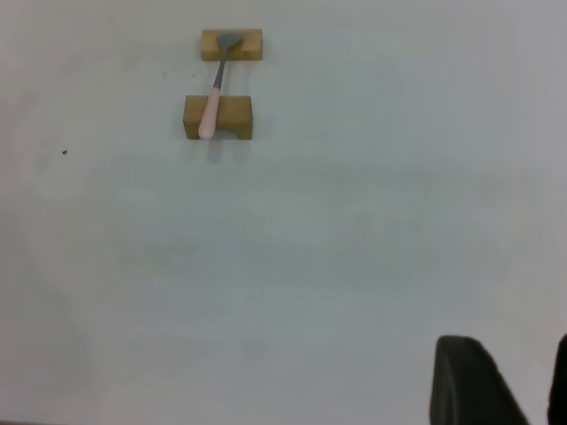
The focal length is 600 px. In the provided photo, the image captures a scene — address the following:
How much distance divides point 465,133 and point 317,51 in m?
0.170

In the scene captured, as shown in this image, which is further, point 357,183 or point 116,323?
point 357,183

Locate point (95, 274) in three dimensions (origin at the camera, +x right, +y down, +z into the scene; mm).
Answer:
(-156, 52, 502)

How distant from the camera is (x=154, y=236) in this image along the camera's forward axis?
0.518 meters

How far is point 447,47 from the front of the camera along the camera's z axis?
0.619 metres

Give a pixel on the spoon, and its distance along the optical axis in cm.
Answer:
(211, 113), 53.3 cm

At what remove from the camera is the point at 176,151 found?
561mm

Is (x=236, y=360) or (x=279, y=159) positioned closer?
(x=236, y=360)

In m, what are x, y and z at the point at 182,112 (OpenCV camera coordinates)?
(-0.098, -0.096, 0.582)

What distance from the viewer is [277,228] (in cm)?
52.1

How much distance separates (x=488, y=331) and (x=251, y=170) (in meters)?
0.241

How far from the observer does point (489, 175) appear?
54.5 centimetres

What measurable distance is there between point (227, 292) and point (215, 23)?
30.3 cm

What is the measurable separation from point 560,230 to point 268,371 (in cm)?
27.3

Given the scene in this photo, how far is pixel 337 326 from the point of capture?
1.569 ft

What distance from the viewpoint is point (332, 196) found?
53.6 cm

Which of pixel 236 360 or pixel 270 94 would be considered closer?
pixel 236 360

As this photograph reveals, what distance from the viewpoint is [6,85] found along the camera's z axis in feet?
1.965
